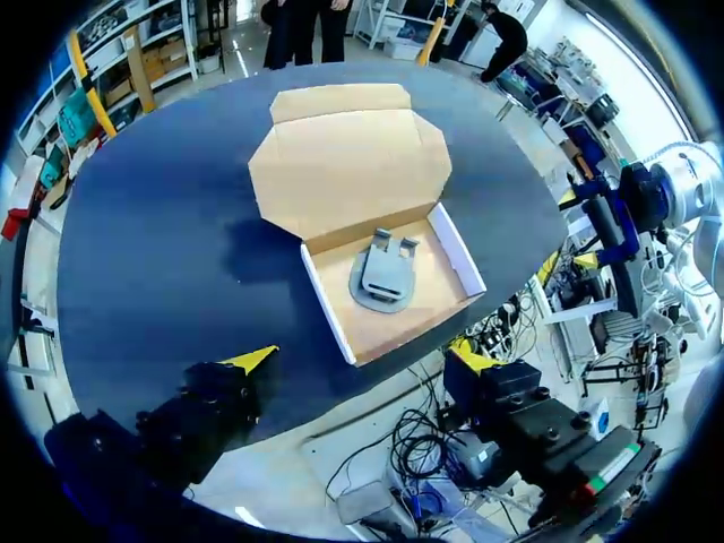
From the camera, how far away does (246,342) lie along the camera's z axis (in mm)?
242

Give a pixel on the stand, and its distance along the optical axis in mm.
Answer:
[386,277], 281 mm

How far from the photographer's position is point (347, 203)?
10.44 inches

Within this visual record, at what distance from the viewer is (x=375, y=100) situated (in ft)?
0.847

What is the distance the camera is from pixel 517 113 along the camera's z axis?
237.7cm

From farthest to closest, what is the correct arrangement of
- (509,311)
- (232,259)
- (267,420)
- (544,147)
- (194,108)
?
(544,147) > (509,311) > (194,108) > (232,259) > (267,420)

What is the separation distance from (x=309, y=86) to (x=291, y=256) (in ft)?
1.318

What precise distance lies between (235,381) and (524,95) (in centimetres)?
194.4

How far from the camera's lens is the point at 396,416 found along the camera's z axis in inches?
33.11

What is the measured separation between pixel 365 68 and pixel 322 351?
0.668 metres

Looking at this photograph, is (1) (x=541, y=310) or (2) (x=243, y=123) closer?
(2) (x=243, y=123)

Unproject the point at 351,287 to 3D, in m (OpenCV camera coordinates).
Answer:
(-0.015, 0.027, 0.287)

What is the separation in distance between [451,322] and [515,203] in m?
0.312

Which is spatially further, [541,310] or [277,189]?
[541,310]

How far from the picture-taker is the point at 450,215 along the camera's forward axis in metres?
0.362

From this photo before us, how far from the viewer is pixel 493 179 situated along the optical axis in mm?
426

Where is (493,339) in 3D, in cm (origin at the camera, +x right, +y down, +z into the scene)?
(70.3, 40.4, 111.4)

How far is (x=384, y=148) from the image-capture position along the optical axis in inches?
10.68
